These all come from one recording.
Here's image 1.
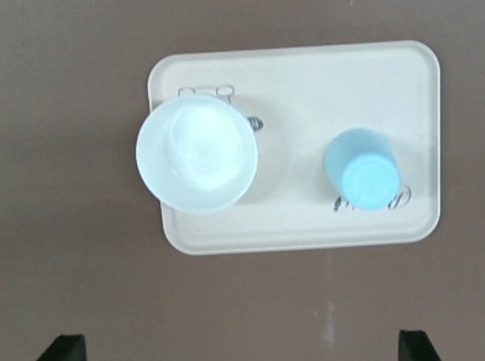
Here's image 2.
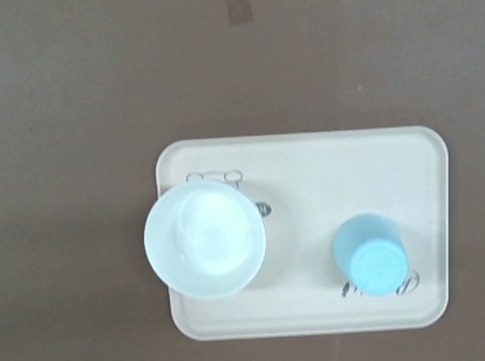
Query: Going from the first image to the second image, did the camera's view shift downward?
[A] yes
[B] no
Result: B
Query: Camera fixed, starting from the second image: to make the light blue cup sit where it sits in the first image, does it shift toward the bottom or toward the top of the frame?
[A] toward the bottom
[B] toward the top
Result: B
